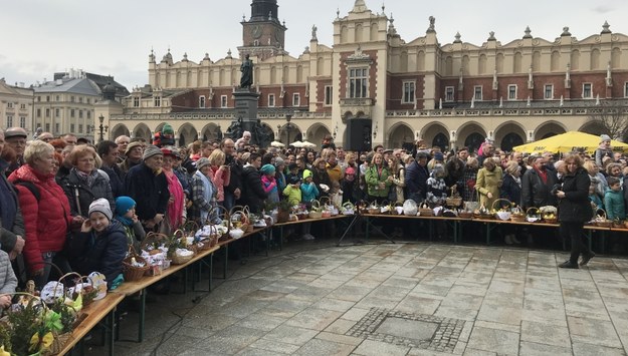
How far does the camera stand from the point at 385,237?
1114 cm

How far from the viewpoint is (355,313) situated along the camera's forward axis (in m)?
5.90

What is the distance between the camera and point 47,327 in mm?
3365

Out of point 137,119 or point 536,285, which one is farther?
point 137,119

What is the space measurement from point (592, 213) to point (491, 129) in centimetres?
3429

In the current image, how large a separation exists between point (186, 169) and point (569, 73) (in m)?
47.1

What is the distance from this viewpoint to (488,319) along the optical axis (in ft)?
19.0

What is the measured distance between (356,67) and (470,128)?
11616 millimetres

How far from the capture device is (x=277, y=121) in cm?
5034

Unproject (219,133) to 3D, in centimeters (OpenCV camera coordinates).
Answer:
(-926, -434, 5031)

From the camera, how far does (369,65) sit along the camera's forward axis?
152ft

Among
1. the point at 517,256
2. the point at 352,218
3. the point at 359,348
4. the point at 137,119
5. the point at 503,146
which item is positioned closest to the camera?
the point at 359,348

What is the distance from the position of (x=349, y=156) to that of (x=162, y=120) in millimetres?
47801

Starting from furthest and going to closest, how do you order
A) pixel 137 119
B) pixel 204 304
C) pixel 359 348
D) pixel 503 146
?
pixel 137 119 → pixel 503 146 → pixel 204 304 → pixel 359 348

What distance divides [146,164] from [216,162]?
82.7 inches

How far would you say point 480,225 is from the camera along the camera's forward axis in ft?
37.3

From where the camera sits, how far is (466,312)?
604 centimetres

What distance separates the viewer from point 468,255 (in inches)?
376

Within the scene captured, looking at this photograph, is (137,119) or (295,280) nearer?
(295,280)

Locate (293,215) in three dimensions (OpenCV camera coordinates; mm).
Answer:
(-387, 716, 9883)

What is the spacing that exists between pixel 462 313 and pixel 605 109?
37.3 metres

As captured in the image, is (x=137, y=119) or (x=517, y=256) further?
(x=137, y=119)

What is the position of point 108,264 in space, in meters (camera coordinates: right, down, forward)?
(-1.93, 0.81, 4.81)
